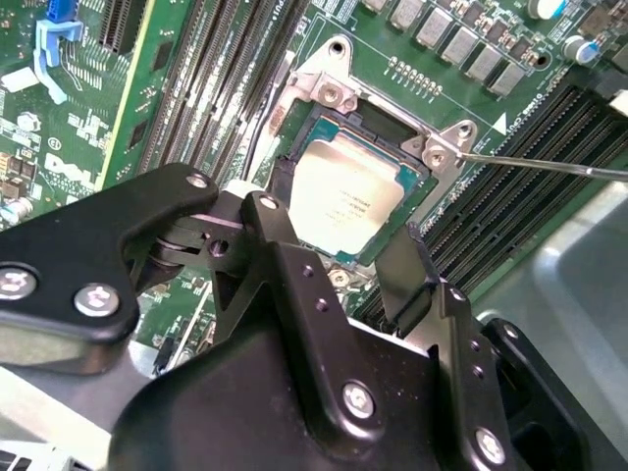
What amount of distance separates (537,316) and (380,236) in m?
0.072

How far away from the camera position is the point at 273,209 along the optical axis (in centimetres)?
10.7

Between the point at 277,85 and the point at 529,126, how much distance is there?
0.094m

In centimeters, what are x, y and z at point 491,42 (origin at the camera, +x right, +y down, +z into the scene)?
(5.8, -6.3, 12.6)

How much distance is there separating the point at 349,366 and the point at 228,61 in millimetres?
113

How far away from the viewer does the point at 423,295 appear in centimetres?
11.4

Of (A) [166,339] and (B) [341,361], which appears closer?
(B) [341,361]

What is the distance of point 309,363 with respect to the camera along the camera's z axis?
6.5 centimetres

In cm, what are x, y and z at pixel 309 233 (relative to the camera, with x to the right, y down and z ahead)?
(-0.1, 0.0, 16.5)

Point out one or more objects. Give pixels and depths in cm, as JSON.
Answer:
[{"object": "motherboard", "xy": [98, 128], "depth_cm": 15.2}, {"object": "cpu", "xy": [349, 196], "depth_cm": 15.4}]

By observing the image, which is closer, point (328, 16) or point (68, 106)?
point (328, 16)

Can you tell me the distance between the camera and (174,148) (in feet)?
0.496

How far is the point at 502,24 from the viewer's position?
0.408 feet

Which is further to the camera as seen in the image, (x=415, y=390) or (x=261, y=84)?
(x=261, y=84)

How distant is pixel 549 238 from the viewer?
0.168 metres

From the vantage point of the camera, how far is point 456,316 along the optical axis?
101 mm

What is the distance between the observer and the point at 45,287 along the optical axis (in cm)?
5.8

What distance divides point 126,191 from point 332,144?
0.079 metres
